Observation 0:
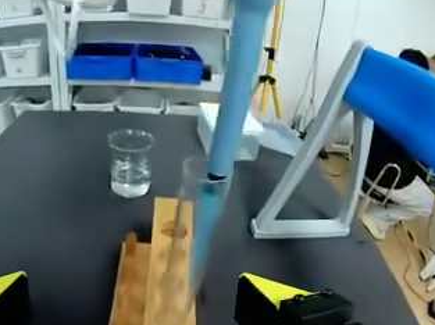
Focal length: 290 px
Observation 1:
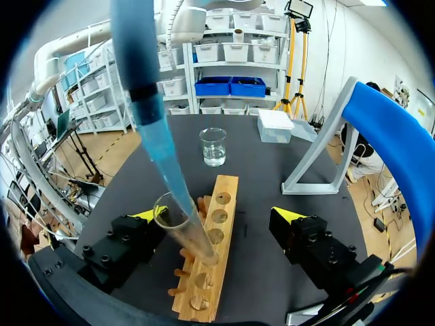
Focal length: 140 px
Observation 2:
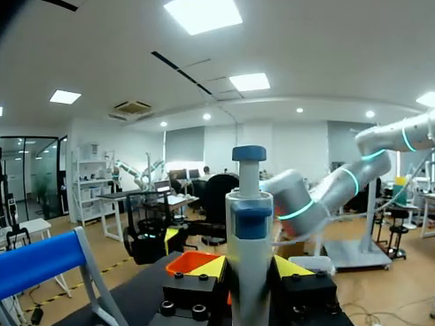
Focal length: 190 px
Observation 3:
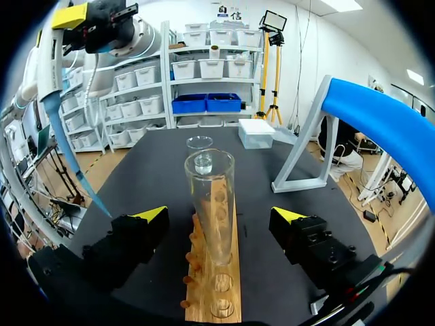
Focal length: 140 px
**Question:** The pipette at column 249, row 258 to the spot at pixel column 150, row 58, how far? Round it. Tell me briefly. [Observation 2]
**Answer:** ~267 cm

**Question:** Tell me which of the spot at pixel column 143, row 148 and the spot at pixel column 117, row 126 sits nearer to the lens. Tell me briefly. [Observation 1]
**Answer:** the spot at pixel column 143, row 148

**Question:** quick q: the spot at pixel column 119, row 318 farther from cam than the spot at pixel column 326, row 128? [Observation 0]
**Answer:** no

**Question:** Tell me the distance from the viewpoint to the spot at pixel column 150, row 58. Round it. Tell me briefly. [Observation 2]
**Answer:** Its depth is about 212 cm.

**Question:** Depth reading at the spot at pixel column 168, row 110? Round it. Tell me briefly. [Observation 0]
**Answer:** 201 cm from the camera.

